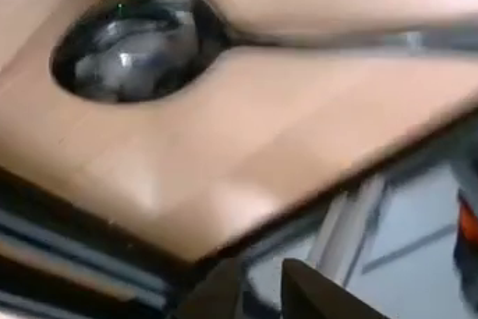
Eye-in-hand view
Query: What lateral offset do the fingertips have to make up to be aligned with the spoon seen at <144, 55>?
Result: Best guess: 3.4 cm left.
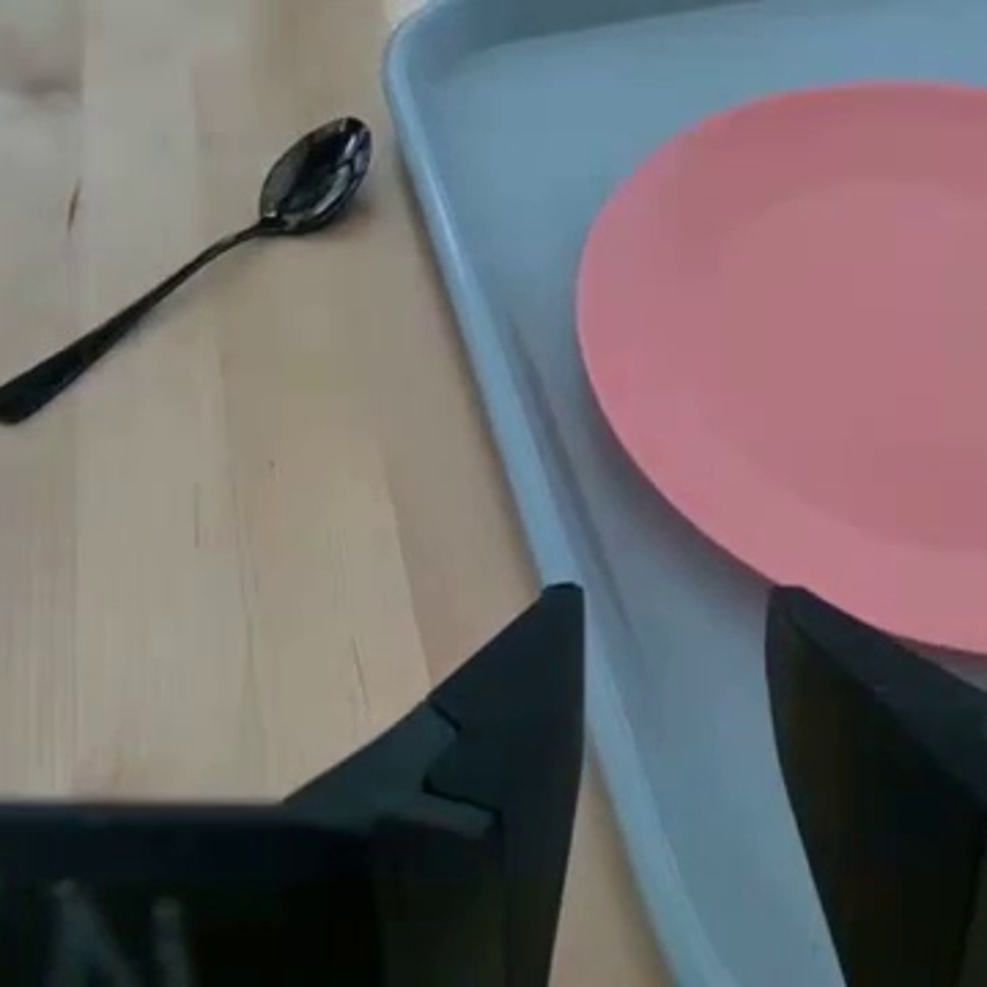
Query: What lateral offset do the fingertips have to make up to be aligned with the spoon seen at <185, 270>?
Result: Best guess: 15.7 cm left.
